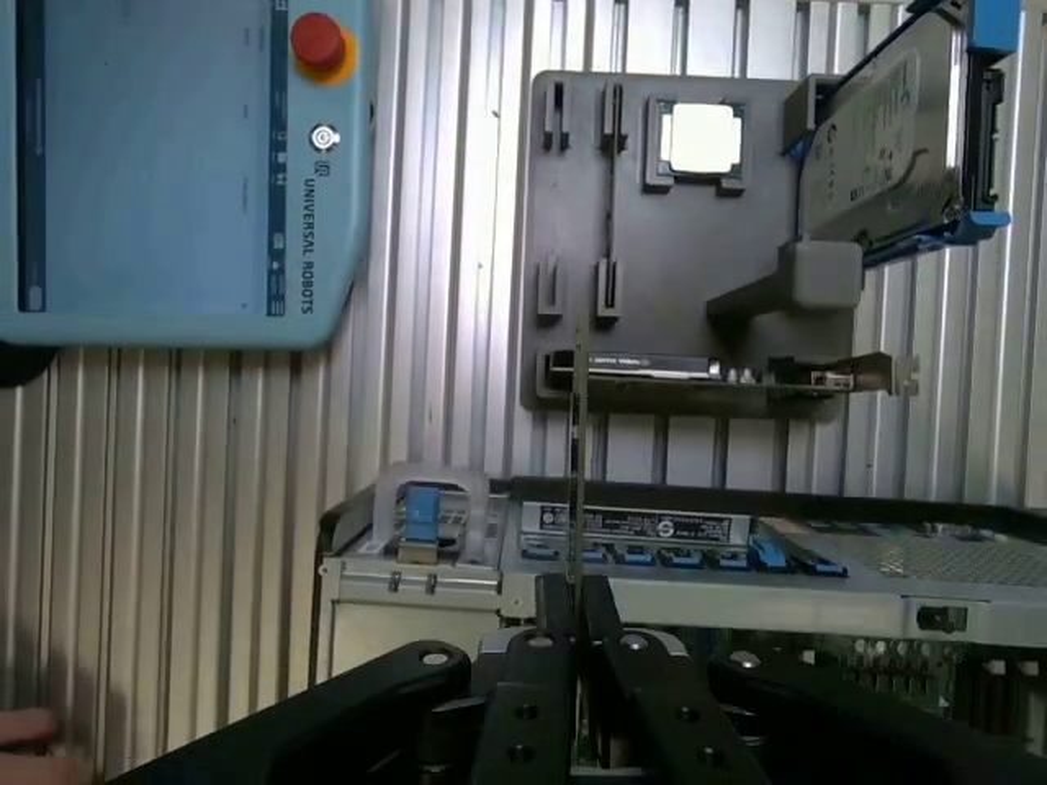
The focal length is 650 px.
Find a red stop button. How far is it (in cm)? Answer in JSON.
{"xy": [318, 44], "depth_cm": 35.5}
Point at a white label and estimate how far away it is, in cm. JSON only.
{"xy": [859, 154], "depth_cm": 33.4}
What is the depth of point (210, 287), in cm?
38.5
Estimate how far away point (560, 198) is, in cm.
41.1
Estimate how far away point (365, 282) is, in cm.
41.9
